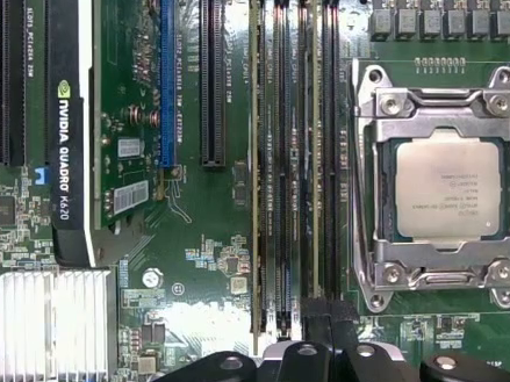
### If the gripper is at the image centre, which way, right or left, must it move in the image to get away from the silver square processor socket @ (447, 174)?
left

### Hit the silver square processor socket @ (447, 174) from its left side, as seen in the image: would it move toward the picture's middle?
no

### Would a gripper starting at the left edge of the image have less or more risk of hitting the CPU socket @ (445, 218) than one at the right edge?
less

